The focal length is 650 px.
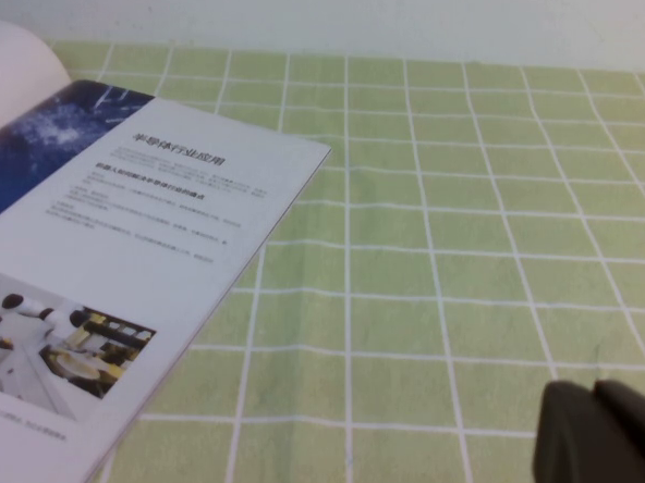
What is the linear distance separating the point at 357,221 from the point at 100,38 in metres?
0.316

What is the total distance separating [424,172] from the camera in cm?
43.4

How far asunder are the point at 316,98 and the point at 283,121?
0.045 meters

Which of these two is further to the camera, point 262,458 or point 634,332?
point 634,332

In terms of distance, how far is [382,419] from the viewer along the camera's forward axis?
28.2 cm

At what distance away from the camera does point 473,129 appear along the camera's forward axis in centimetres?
48.1

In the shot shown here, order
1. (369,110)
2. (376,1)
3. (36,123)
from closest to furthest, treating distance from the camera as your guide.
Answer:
(36,123) → (369,110) → (376,1)

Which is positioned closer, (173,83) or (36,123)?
(36,123)

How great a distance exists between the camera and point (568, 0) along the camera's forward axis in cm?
53.0

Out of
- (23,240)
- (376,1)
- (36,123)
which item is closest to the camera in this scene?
(23,240)

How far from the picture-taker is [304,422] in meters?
0.278

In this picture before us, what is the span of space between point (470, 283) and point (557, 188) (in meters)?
0.118

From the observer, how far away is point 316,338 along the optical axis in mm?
316

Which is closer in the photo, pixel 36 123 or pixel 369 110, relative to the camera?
pixel 36 123

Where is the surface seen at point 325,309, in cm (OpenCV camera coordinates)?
(0.1, 3.5, 33.1)

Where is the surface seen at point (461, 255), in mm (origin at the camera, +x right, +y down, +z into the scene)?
(79, 8, 370)

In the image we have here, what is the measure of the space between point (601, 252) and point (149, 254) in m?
0.255

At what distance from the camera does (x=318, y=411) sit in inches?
11.14

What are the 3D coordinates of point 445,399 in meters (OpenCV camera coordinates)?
(0.055, 0.071, 0.292)

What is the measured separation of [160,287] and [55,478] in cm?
10.8

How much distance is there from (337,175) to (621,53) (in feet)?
0.977

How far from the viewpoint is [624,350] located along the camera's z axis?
32.0 cm

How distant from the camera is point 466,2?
53.3cm
